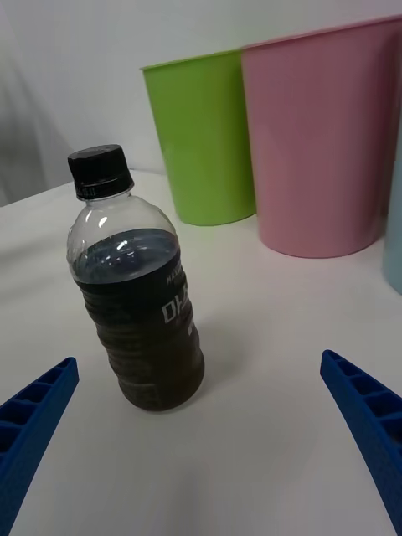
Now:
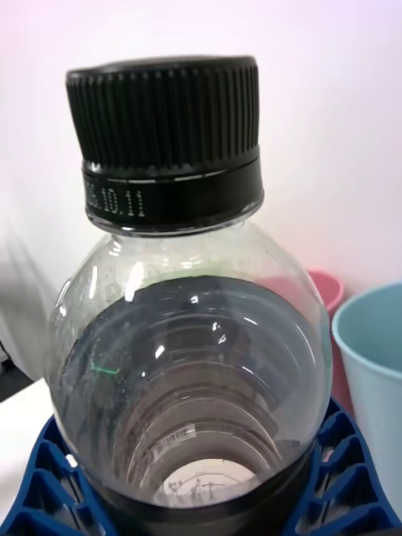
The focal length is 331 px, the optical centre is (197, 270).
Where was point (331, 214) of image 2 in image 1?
out of view
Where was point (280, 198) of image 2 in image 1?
out of view
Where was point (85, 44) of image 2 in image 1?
out of view
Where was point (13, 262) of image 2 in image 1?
out of view
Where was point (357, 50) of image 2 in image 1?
out of view
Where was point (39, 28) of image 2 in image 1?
out of view
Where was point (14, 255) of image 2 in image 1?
out of view
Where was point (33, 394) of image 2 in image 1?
[29, 203]
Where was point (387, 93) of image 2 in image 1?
out of view
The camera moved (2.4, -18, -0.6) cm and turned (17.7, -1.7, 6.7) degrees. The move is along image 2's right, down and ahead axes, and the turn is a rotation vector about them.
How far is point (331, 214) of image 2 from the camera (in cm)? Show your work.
In image 1: out of view, so can't triangulate
Depth: about 38.8 cm
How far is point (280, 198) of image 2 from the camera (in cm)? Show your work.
In image 1: out of view, so can't triangulate
Depth: about 42.8 cm
